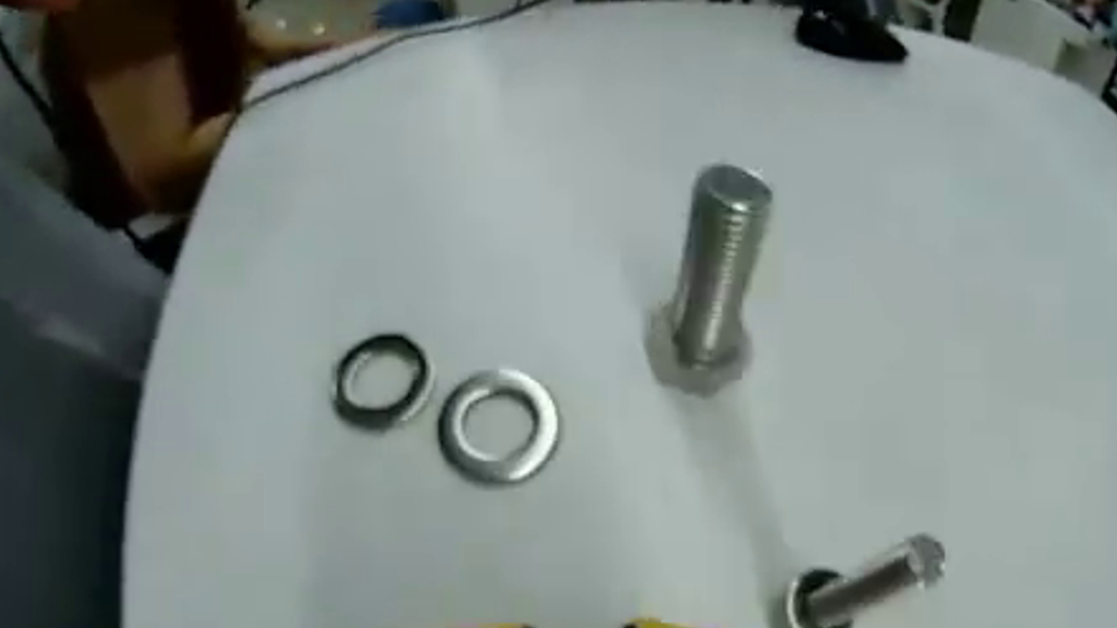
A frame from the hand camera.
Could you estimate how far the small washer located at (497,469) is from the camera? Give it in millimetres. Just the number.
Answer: 151
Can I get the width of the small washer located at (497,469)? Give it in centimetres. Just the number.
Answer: 3.6
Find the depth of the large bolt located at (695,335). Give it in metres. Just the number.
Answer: 0.150
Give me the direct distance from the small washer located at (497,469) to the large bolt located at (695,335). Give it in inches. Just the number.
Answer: 2.7
